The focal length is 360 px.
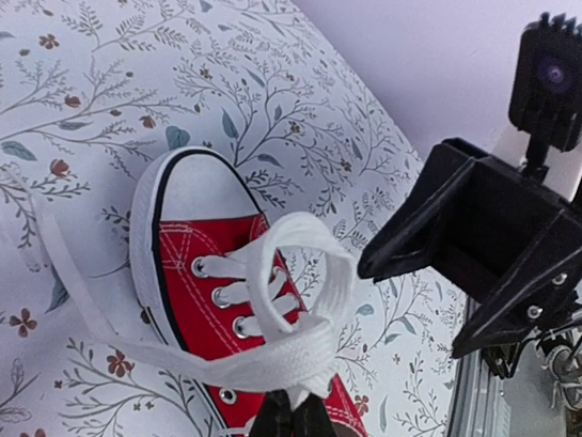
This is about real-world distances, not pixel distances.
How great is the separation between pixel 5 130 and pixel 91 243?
84 mm

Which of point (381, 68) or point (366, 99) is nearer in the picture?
point (366, 99)

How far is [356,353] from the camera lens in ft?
0.875

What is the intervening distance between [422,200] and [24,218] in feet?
0.617

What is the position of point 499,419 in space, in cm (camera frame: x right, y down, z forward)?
(27.7, 26.9, 38.1)

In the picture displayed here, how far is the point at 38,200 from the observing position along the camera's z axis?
0.158 metres

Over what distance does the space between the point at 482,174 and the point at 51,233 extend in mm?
212

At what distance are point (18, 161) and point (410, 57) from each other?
607 mm

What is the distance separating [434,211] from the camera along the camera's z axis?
14.5 cm

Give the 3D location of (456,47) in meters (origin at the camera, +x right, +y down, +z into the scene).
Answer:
(0.283, -0.291, 0.532)

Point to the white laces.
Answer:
(295,357)

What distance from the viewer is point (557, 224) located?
0.125 m

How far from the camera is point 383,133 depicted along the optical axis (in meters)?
0.534

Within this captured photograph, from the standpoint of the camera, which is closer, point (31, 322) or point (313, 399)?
point (313, 399)

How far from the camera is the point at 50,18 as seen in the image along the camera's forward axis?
0.207m

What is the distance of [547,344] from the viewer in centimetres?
67.1

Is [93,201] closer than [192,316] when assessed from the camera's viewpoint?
No

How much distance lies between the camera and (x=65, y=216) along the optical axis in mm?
166
